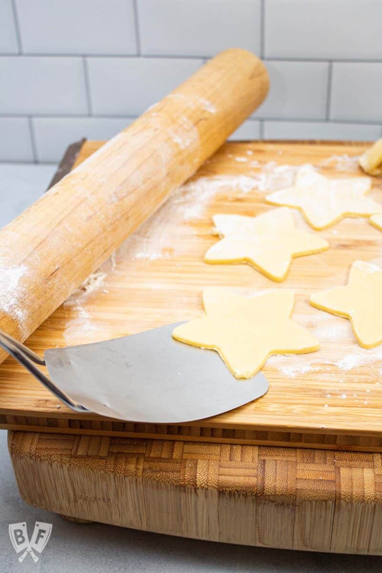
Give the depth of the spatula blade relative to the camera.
It's 51.7cm away.
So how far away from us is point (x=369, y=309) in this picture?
That's 56.5cm.
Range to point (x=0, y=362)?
That's 52.8cm.
